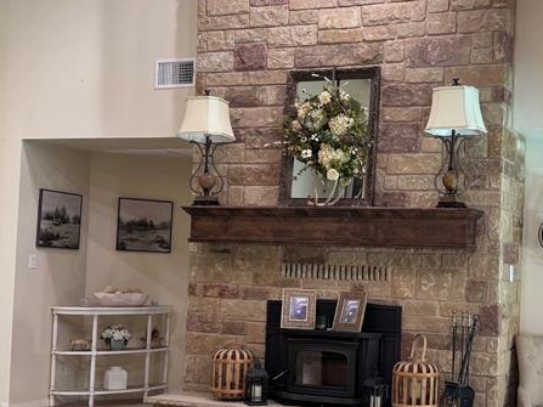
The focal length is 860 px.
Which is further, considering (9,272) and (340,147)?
(9,272)

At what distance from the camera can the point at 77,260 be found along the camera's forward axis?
827 cm

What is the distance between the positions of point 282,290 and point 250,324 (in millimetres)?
360

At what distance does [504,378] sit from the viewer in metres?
5.71

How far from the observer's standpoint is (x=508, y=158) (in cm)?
577

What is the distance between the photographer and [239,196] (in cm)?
646

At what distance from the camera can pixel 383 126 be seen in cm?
598

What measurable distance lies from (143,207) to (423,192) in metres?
3.59

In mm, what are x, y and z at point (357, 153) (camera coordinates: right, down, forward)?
(599, -343, 5932)

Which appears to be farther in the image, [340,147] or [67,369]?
[67,369]

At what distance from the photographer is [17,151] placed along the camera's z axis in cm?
754

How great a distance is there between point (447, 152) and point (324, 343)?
5.18 ft

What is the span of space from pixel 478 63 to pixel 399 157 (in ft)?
2.72

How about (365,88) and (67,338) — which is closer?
(365,88)

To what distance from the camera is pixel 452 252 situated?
225 inches

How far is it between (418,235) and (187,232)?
3.58m

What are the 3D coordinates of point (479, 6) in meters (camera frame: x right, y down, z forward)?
(1.41, -1.33, 5.75)

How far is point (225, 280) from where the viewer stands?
649 cm

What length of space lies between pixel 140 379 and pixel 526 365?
13.3 feet

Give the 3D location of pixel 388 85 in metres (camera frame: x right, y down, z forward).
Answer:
(0.82, -0.82, 6.00)

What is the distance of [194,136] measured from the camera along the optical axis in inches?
248
